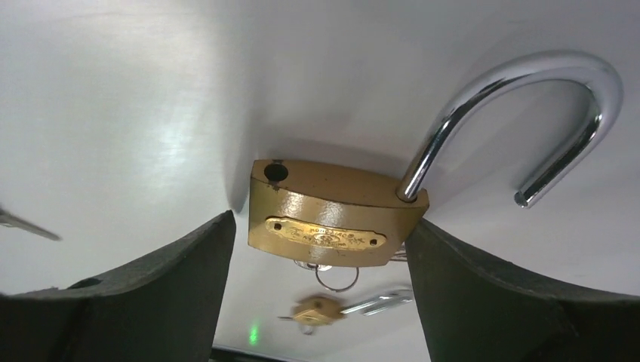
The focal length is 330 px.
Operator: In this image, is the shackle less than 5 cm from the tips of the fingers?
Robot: no
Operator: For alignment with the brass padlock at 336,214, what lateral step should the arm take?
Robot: right: 0.7 cm
